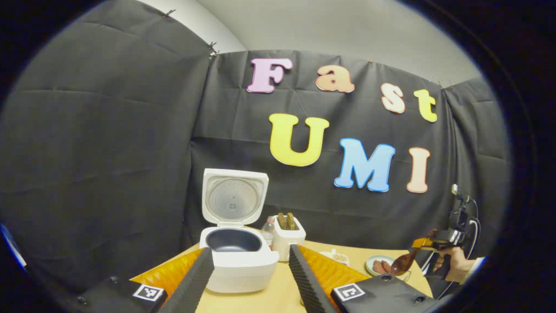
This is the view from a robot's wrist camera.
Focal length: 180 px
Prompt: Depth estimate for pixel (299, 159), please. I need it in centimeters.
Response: 108.5

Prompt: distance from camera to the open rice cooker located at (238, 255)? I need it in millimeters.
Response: 434

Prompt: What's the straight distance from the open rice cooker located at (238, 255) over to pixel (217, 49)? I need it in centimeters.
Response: 187.8

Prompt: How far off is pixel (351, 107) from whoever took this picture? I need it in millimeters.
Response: 1044

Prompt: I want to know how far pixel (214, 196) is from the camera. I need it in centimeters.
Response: 66.3

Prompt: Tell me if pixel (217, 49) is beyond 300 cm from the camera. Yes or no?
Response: no

